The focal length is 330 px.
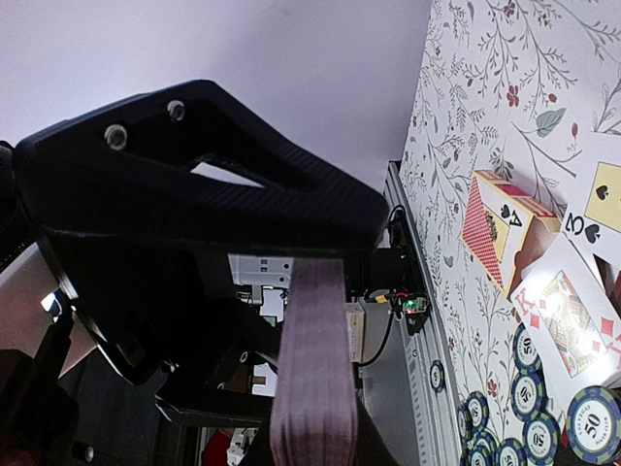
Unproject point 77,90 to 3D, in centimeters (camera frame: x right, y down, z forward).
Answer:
(-44.2, -26.3, 47.5)

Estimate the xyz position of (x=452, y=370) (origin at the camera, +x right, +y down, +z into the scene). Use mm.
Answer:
(149, 148, 310)

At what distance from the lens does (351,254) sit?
0.064 m

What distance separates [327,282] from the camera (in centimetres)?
8.6

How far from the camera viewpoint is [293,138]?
0.579 metres

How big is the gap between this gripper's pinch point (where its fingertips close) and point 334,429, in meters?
0.041

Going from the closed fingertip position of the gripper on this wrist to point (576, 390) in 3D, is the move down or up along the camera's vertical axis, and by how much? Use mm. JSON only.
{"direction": "down", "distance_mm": 37}

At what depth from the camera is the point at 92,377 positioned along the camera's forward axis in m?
2.693

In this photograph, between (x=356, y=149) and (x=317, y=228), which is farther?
(x=356, y=149)

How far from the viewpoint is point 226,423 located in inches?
4.42

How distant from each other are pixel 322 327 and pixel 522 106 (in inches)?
9.05

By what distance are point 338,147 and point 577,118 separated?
469 mm

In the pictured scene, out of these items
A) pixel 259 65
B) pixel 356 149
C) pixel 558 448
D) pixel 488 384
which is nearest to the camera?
pixel 558 448

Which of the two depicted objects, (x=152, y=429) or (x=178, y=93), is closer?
(x=178, y=93)

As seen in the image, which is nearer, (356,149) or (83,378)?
(356,149)

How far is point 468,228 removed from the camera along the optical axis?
25.9cm

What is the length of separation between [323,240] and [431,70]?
1.335 feet

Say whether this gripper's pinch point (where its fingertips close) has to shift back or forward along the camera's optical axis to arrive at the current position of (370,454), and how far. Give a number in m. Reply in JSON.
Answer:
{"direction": "back", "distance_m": 0.036}

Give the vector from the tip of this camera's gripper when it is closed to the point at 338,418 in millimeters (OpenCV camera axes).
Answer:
(4, -17, -37)

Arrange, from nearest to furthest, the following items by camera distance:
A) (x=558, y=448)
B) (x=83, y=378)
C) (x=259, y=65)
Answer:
(x=558, y=448) → (x=259, y=65) → (x=83, y=378)

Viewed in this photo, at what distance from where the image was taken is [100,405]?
261.4 cm

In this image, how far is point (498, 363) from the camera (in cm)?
22.7

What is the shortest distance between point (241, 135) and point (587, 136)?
0.606 ft

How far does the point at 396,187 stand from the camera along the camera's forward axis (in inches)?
21.95

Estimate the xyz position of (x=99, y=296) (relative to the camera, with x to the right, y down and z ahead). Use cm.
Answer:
(-6.6, 2.0, 8.6)

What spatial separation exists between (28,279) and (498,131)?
0.312 m

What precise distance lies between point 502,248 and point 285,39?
0.425 metres
